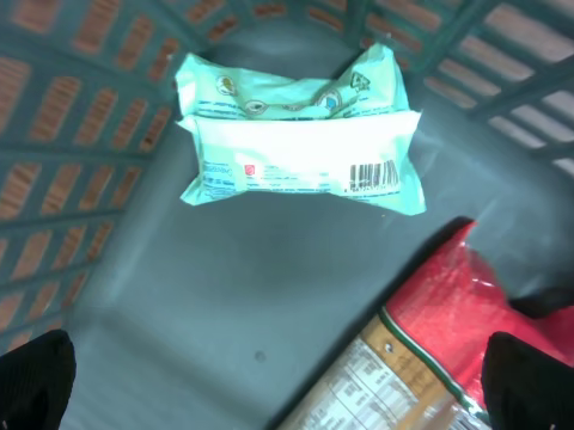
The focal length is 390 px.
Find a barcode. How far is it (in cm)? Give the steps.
Pixel: (373, 177)
Edges: (350, 178), (398, 172)
Apparent size = sqrt((398 - 350)^2 + (178 - 172)^2) = 48 px
Physical size: about 2.3 cm
Distance from the camera = focal length * physical size / apparent size = 390 * 2.3 / 48 = 18.7 cm
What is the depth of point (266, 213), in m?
0.23
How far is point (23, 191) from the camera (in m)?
0.15
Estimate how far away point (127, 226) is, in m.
0.24
